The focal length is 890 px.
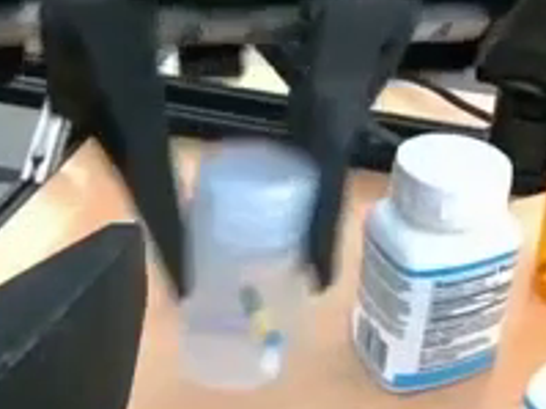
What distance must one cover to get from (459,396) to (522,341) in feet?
0.14

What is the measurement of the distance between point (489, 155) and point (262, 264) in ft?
0.36

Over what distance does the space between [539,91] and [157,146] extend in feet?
1.65

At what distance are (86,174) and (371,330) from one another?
1.417 ft

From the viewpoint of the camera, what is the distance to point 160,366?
0.32 metres

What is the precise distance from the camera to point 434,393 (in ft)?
1.03

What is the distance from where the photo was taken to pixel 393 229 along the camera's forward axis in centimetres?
29.5

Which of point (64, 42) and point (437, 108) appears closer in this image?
point (64, 42)

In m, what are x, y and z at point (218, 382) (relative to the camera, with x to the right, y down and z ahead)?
(-0.014, 0.045, 0.234)

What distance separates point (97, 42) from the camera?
225mm

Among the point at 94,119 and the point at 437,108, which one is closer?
the point at 94,119

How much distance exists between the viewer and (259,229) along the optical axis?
22.2cm

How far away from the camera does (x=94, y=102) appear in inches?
9.24

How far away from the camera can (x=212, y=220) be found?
226 mm

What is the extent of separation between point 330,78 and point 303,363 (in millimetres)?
125

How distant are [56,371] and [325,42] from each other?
0.17 metres

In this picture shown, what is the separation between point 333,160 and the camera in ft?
0.77

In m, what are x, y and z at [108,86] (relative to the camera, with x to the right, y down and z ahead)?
(-0.042, -0.030, 0.226)

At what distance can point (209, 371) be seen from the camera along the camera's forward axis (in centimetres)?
23.4

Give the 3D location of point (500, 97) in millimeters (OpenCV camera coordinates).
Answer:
(182, -85, 692)
